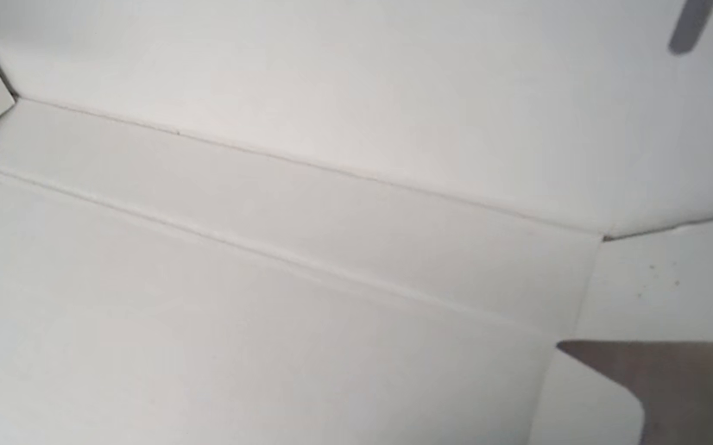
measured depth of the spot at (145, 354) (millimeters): 155
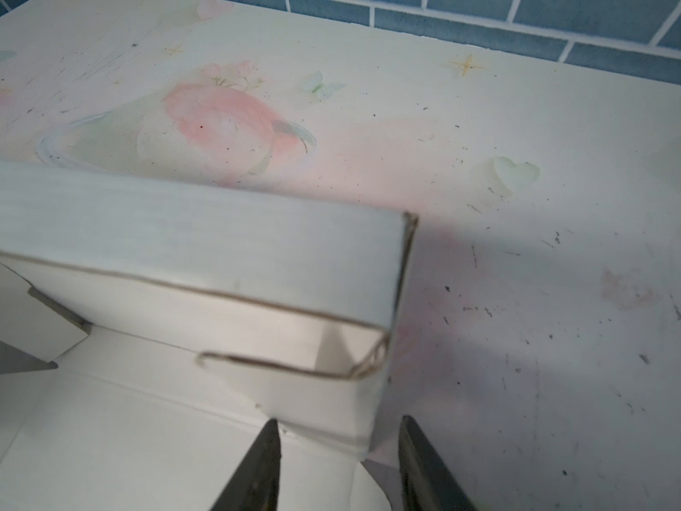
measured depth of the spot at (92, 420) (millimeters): 160
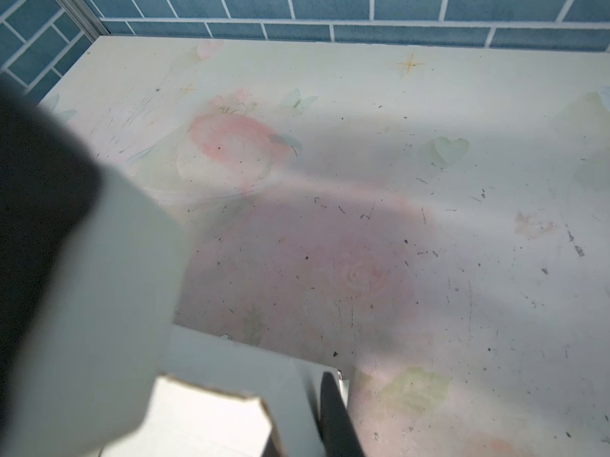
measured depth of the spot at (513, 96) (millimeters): 285
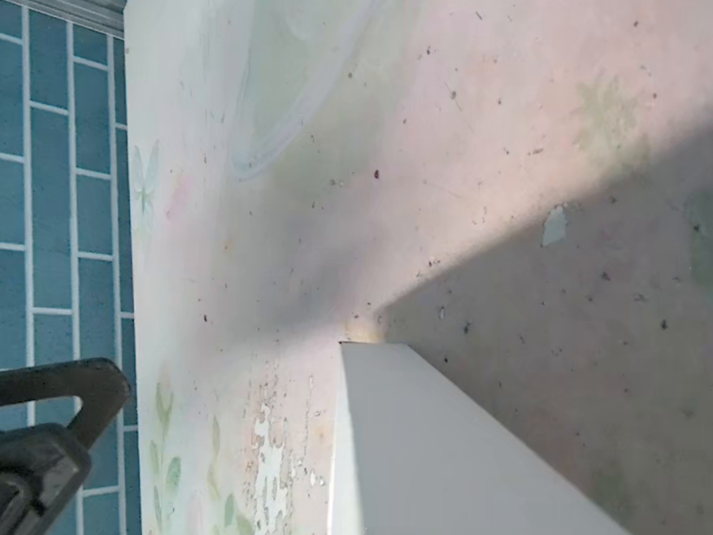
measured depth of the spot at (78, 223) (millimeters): 714
